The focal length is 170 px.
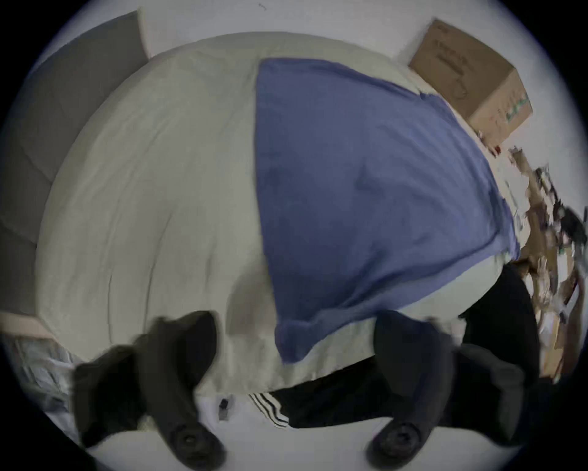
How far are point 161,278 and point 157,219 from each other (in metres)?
0.052

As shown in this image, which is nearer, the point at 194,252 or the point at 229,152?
the point at 194,252

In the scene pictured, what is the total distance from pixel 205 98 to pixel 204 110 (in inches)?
1.40

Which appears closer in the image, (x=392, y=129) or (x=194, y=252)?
(x=194, y=252)

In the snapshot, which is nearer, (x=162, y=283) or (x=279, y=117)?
(x=162, y=283)

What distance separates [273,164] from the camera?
15.9cm

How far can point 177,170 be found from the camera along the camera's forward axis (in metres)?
0.138

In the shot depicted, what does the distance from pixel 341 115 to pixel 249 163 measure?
0.148 m

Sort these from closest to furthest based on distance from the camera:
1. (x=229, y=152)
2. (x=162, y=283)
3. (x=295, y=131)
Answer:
(x=162, y=283), (x=229, y=152), (x=295, y=131)

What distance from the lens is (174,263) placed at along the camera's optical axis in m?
0.117

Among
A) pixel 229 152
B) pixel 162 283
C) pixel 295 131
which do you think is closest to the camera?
pixel 162 283

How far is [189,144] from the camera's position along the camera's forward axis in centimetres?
14.7

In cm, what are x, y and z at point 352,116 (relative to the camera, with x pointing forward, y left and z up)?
(19.4, -7.9, 16.3)

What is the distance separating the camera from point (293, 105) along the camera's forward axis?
0.615 ft

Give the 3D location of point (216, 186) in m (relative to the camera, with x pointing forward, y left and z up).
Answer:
(0.137, 0.067, 0.043)

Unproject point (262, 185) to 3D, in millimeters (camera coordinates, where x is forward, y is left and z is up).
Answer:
(152, 29, 45)

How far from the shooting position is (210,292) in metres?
0.119

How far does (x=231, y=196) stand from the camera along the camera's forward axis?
0.447 ft

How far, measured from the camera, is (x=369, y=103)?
0.698 feet

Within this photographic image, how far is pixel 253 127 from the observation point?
0.162 m

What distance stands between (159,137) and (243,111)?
0.364ft

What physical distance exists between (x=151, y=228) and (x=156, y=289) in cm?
5.4

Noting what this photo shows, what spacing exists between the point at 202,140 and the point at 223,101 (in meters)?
0.079
